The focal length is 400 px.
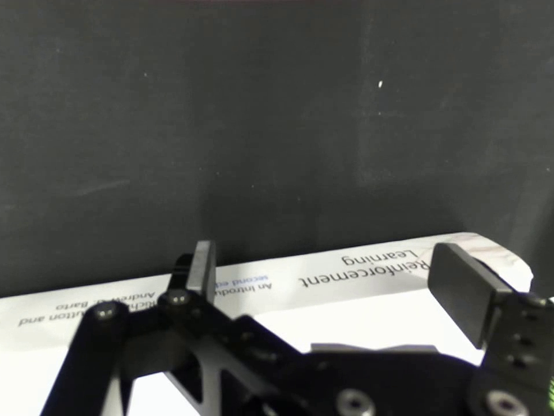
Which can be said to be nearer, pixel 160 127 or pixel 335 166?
pixel 160 127

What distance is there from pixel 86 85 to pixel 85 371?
9.9 cm

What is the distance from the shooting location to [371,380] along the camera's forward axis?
0.264 feet

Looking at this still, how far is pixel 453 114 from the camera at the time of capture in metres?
0.18

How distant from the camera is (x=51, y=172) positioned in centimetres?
14.2

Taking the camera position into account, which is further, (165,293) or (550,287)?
(550,287)

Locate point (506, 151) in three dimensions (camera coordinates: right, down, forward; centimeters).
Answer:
(11.0, -2.7, 20.1)

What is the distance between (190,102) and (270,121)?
33 millimetres

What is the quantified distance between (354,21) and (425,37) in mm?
32

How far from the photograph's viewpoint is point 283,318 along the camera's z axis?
15.4 centimetres

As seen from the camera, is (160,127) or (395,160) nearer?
(160,127)

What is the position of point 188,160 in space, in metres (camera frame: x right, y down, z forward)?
(-0.035, -0.019, 0.156)

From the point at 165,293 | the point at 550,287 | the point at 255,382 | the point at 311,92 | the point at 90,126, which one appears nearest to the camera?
the point at 255,382

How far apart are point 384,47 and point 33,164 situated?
0.14 meters

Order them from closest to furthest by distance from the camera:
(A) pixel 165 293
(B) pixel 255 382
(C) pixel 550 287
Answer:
(B) pixel 255 382
(A) pixel 165 293
(C) pixel 550 287

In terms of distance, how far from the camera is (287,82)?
0.16m

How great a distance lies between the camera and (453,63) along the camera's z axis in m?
0.17

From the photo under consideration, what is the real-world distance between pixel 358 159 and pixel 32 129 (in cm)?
13.1

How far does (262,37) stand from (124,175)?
0.245 feet

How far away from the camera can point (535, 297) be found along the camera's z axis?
118 mm

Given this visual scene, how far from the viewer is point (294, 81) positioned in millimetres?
157

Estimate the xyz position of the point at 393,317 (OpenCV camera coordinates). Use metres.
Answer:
(0.047, 0.045, 0.166)

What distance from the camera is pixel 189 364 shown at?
111mm
